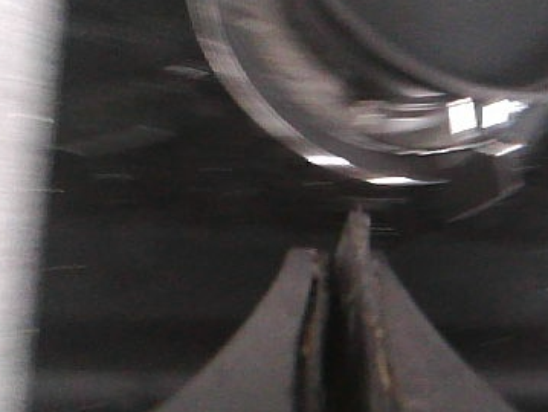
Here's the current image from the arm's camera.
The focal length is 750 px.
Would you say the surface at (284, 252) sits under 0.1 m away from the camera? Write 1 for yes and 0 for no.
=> 0
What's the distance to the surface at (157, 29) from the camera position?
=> Roughly 0.328 m.
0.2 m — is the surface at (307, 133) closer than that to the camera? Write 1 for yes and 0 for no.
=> 0
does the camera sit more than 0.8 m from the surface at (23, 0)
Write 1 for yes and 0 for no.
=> 0
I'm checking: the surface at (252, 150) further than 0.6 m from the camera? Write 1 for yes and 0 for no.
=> 0
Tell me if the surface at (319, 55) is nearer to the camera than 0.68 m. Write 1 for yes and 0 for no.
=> 1
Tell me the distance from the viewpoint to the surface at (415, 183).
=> Roughly 0.325 m.
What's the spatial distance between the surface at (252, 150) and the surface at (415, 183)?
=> Roughly 0.073 m.
